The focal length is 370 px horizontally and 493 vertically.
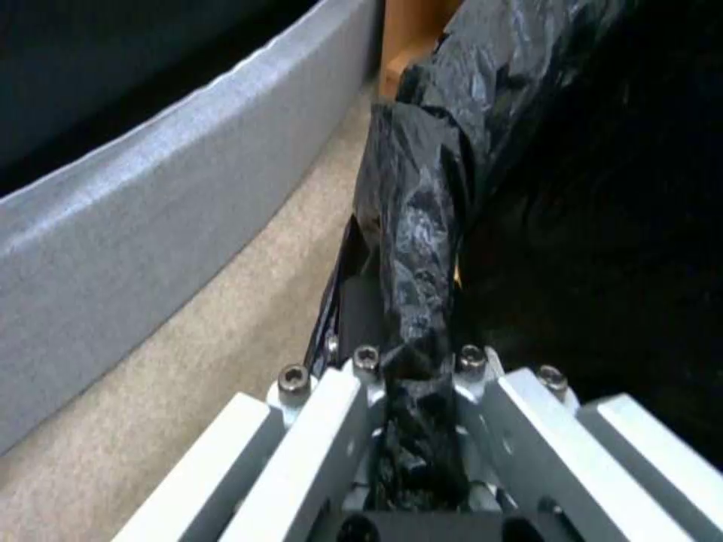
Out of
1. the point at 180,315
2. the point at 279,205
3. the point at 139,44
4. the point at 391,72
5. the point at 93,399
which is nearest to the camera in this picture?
the point at 139,44

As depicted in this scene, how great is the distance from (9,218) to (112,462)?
0.205 meters

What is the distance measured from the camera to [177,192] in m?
0.409

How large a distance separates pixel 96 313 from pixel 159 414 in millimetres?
107

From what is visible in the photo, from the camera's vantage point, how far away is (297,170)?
0.596m

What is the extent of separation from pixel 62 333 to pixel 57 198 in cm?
10.8

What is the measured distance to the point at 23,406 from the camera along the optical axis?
14.61 inches

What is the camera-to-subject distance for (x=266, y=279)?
52.4cm

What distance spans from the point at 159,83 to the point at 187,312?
0.215m

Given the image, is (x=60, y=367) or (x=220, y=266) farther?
(x=220, y=266)

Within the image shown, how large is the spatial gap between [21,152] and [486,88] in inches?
15.12

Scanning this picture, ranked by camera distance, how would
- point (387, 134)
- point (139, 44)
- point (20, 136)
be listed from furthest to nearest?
point (139, 44)
point (20, 136)
point (387, 134)

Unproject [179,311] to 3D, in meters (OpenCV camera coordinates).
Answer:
(-0.243, 0.041, 0.486)

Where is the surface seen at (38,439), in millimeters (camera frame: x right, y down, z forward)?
(-350, 137, 391)

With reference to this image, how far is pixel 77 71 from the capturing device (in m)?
0.324

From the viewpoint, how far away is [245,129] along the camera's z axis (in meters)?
0.458

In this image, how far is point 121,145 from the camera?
1.211 feet

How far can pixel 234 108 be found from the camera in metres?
0.435

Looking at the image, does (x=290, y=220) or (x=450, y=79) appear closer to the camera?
(x=450, y=79)

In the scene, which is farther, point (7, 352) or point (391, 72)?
point (391, 72)

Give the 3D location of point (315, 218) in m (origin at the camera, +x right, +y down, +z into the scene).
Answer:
(-0.075, -0.062, 0.592)

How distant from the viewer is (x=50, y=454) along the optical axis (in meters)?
0.386

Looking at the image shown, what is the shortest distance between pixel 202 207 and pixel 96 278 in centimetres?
12.5
